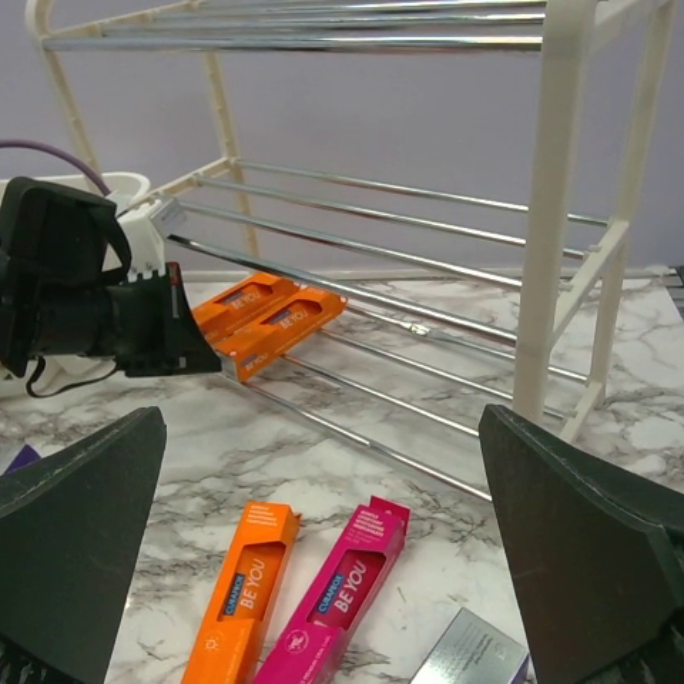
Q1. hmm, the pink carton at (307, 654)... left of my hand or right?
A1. Left for the pink carton at (307, 654).

